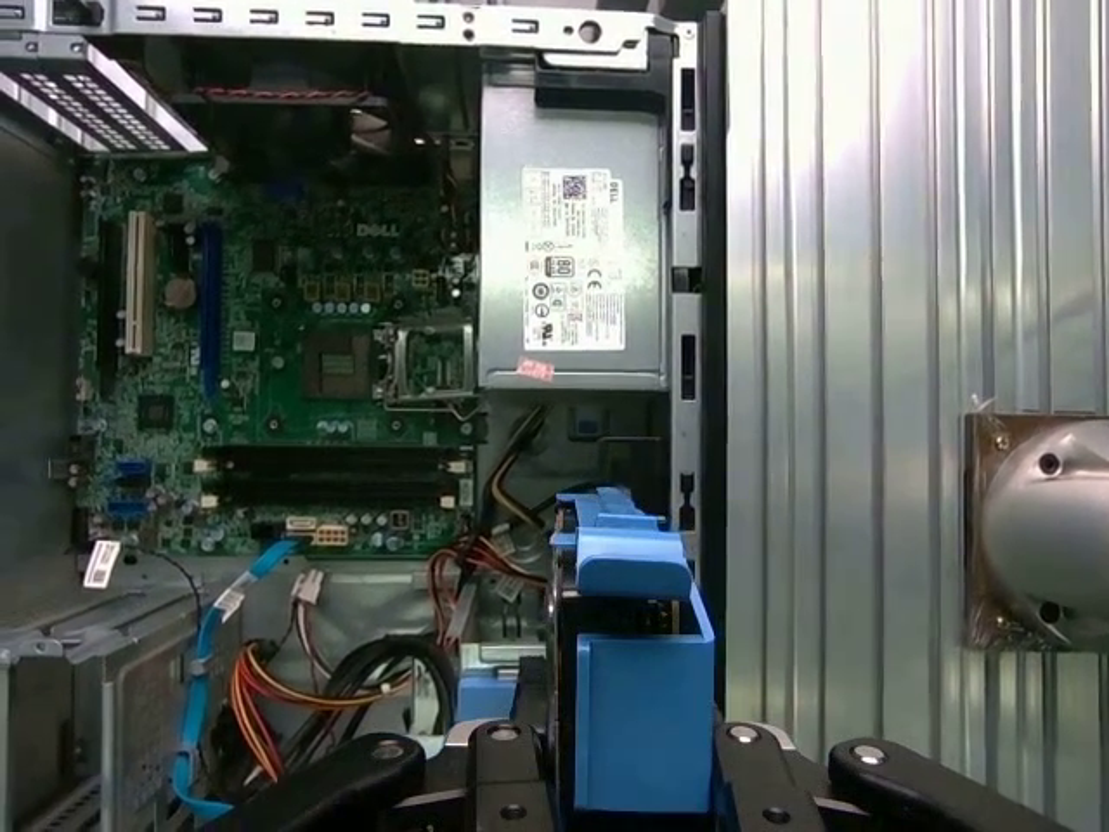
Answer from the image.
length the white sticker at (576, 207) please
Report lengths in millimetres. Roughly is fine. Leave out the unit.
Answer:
78
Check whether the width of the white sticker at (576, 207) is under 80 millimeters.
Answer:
Yes
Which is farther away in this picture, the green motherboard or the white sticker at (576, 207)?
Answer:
green motherboard
